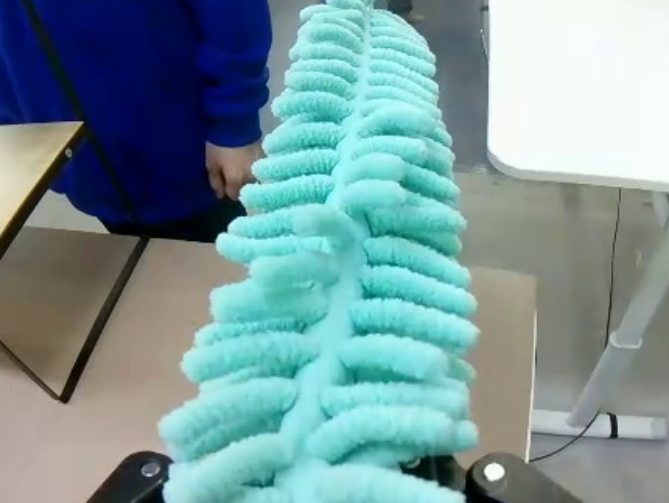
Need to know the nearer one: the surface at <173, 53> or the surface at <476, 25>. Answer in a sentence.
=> Comparing how far the surface at <173, 53> and the surface at <476, 25> are from the camera, the nearer is the surface at <173, 53>.
